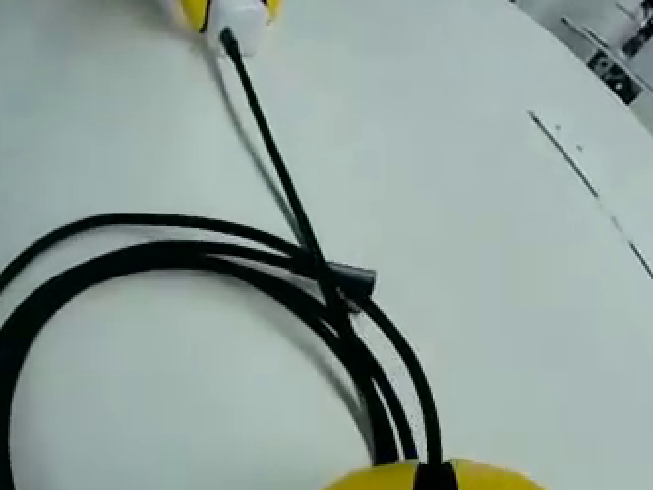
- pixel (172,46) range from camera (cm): 25.2
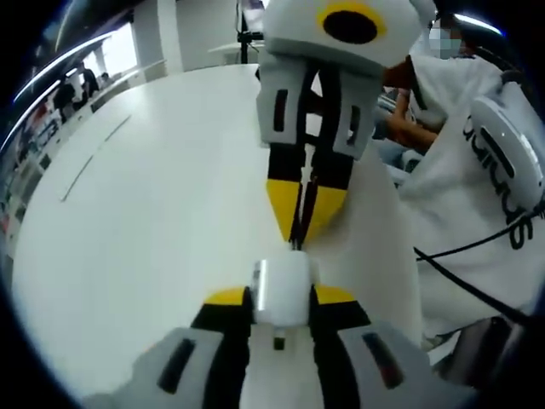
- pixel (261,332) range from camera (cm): 10.5
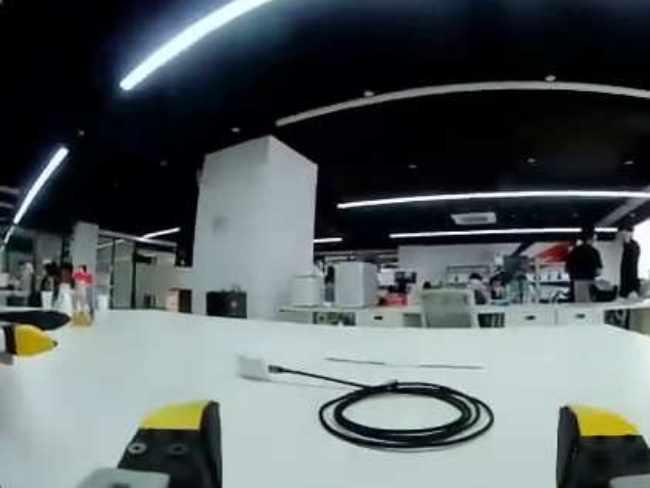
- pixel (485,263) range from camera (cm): 534.1
